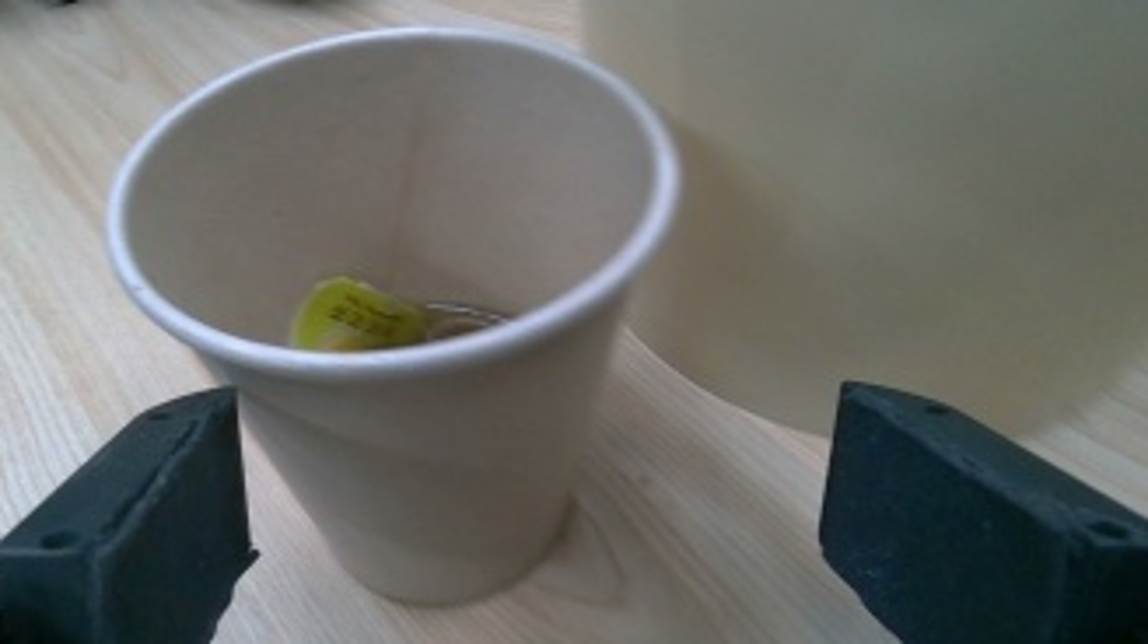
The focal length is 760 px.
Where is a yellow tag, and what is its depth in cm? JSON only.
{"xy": [351, 316], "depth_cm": 14.3}
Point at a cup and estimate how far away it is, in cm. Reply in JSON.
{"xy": [435, 162], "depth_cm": 13.5}
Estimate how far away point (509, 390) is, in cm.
9.2
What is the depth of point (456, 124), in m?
0.130
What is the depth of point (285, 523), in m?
0.161
